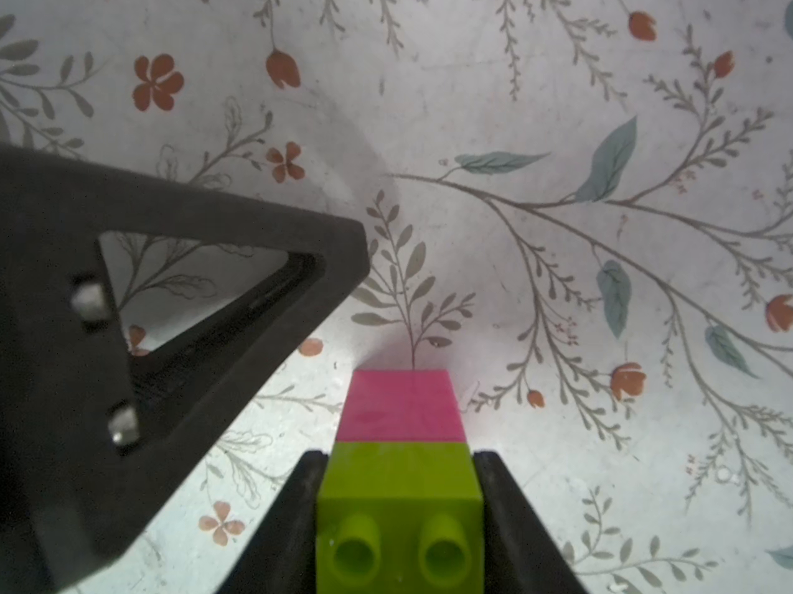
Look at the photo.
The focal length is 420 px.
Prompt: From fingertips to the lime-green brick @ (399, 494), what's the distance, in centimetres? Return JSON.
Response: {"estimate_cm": 1.9}

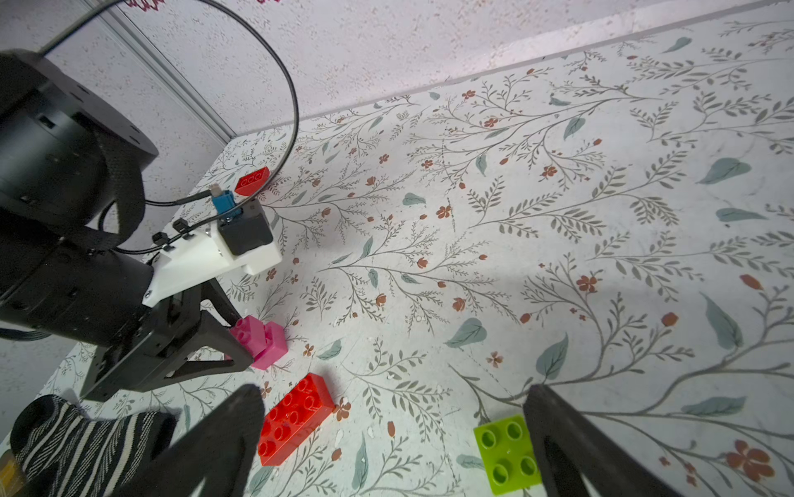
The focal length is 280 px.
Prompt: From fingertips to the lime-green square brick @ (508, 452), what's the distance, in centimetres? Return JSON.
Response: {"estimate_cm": 11.4}

